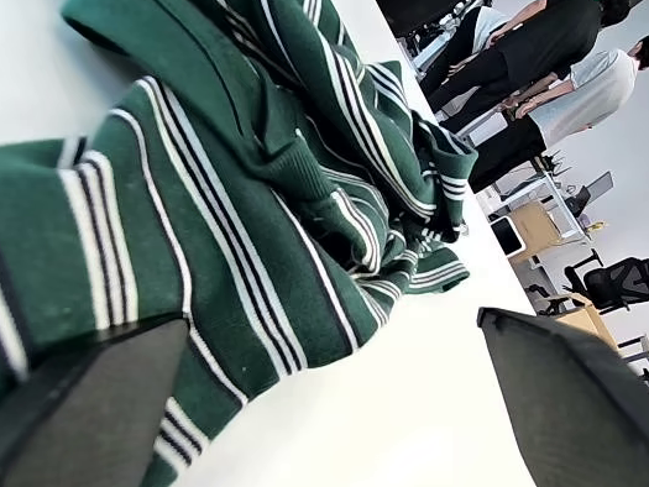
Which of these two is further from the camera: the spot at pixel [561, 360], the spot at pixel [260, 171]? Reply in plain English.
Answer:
Looks like the spot at pixel [260, 171].
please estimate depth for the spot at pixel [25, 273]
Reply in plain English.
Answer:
8.5 centimetres.
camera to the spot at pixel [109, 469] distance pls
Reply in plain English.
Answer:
Maybe 7.3 centimetres.
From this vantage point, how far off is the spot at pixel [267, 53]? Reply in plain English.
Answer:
16.5 centimetres.
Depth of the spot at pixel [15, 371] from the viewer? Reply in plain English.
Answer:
I'd say 7.6 centimetres.
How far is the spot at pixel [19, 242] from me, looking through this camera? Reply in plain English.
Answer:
8.3 centimetres or so.
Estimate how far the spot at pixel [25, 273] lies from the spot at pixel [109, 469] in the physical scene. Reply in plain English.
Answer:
Best guess: 4.5 centimetres.
